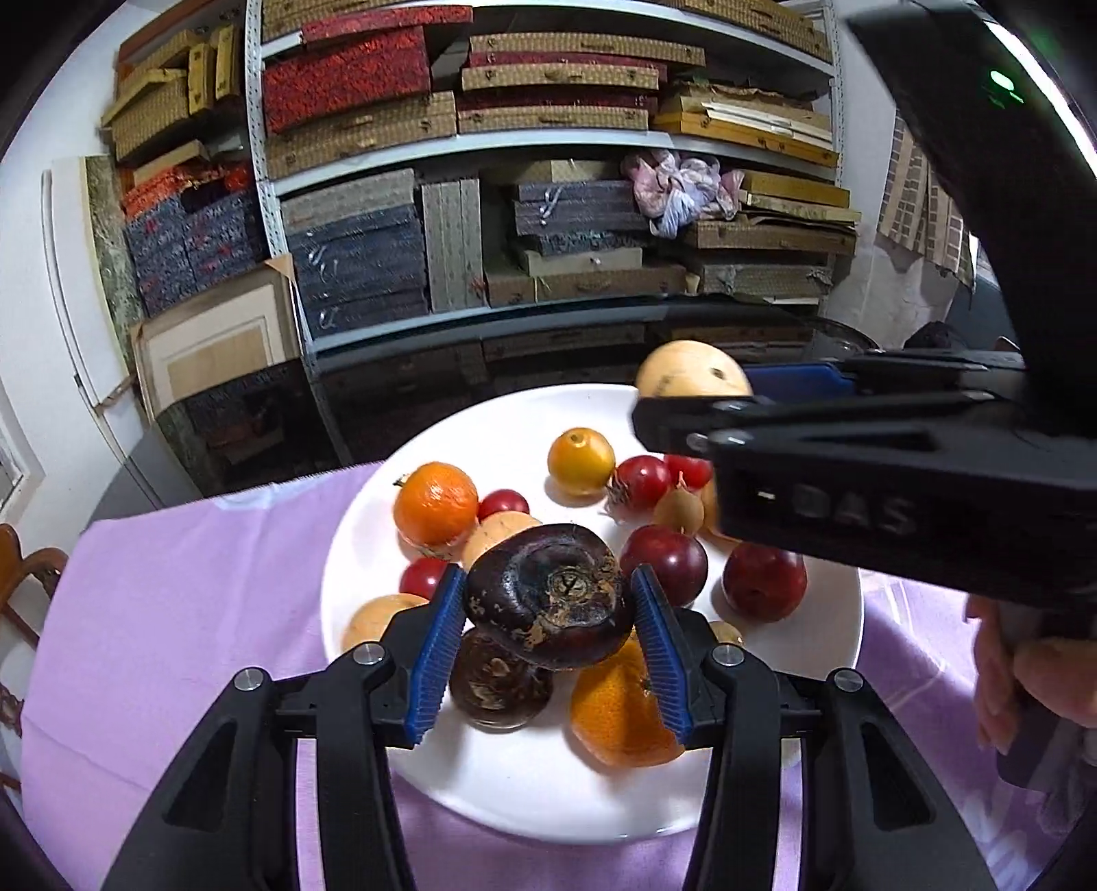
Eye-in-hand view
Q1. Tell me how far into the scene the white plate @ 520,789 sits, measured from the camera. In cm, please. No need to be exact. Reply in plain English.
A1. From the viewpoint of this photo, the white plate @ 520,789 is 12 cm away.

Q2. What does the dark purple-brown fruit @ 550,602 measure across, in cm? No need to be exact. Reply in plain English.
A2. In reality, the dark purple-brown fruit @ 550,602 is 4 cm wide.

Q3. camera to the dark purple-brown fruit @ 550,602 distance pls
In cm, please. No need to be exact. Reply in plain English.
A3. The depth of the dark purple-brown fruit @ 550,602 is 11 cm.

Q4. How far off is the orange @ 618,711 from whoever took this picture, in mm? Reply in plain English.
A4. Seen from the camera, the orange @ 618,711 lies at a depth of 117 mm.

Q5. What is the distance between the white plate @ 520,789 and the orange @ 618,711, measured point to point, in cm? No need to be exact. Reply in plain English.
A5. The 3D distance between the white plate @ 520,789 and the orange @ 618,711 comes to 5 cm.

